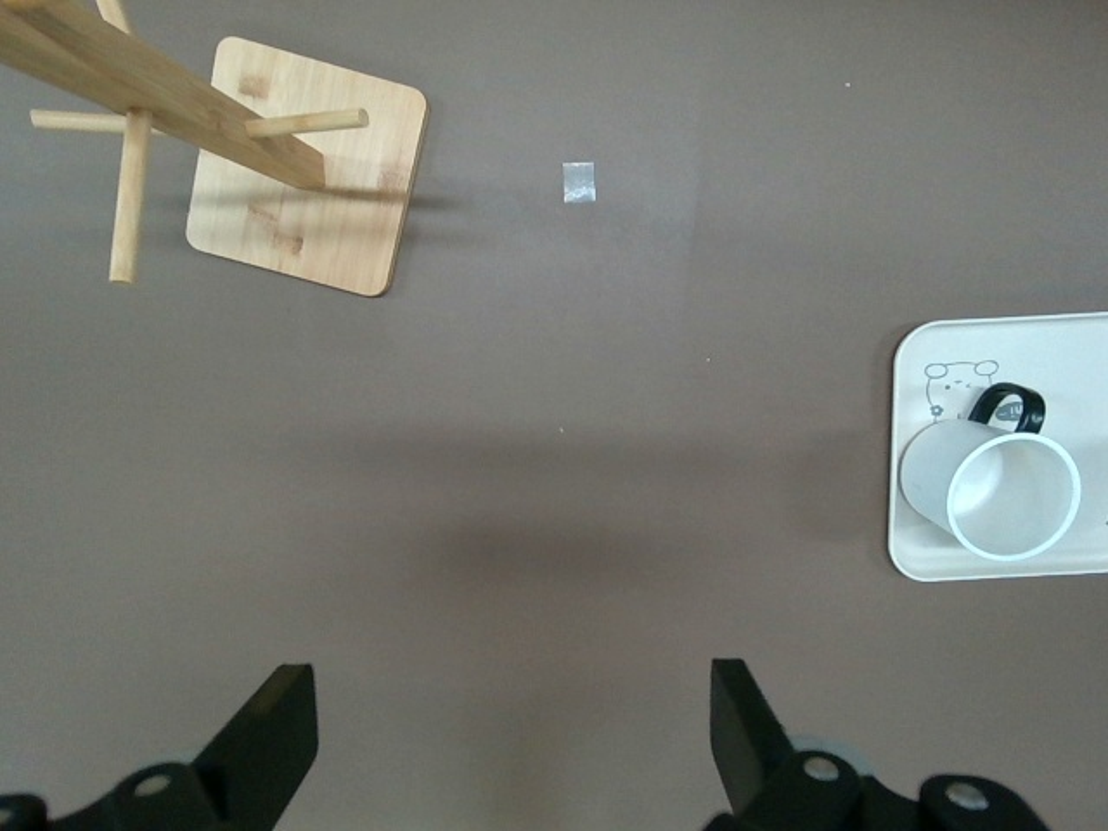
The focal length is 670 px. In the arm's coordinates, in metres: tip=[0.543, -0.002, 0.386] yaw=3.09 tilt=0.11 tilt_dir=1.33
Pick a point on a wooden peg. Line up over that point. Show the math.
Wooden peg: pixel (340, 120)
Where the gripper would land: (556, 407)
Error right in the image ~ -0.110 m
Error up in the image ~ 0.187 m
Image right, in the arm's axes = (cos(yaw), sin(yaw)) = (cos(3.09), sin(3.09)) = (-0.999, 0.052)
Image up, in the arm's axes = (-sin(yaw), cos(yaw)) = (-0.052, -0.999)
Move = error right * image right + error up * image up = -0.110 * (-0.999, 0.052) + 0.187 * (-0.052, -0.999) = (0.100, -0.193) m
New position = tip + move = (0.543, -0.002) + (0.100, -0.193) = (0.643, -0.195) m
Distance to move = sqrt(0.100**2 + (-0.193)**2) = 0.217 m
Lined up before moving (within 0.02 m)? 0.217 >= 0.02, so no
